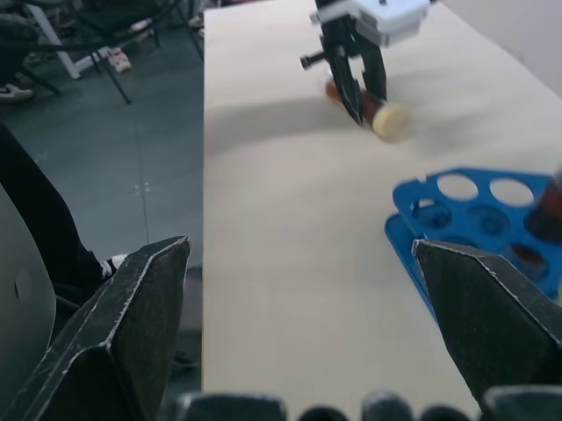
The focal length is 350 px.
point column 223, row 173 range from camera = 0.35m
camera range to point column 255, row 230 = 0.30m
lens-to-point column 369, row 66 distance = 0.36m
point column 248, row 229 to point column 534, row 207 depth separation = 0.09m
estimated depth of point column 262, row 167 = 0.35m
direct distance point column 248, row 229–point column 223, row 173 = 0.08m
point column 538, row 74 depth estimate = 0.39m
